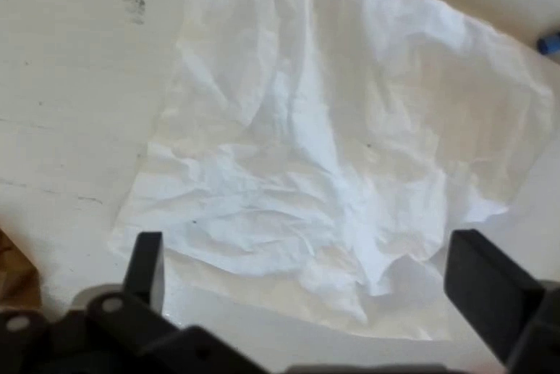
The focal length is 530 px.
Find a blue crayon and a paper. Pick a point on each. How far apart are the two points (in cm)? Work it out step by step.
Blue crayon: pixel (554, 43), depth: about 23.4 cm
Paper: pixel (361, 117), depth: about 25.2 cm
Gap in the image plane: about 8.6 cm
Depth gap = 25.2 - 23.4 = 1.8 cm
Total distance = sqrt(gap in the image plane^2 + depth gap^2) = sqrt(8.6^2 + 1.8^2) = 8.8 cm
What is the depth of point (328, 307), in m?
0.31
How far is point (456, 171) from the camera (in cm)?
24.8
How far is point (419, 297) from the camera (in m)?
0.31
